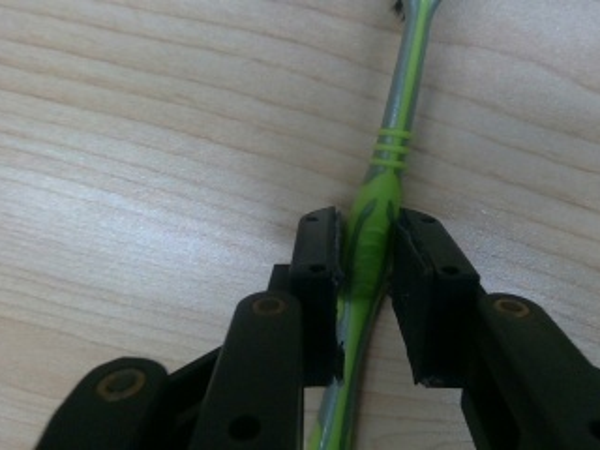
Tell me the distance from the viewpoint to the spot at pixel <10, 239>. 122 mm
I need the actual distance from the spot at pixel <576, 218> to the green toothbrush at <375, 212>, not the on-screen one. 63 mm
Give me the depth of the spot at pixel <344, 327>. 91 mm
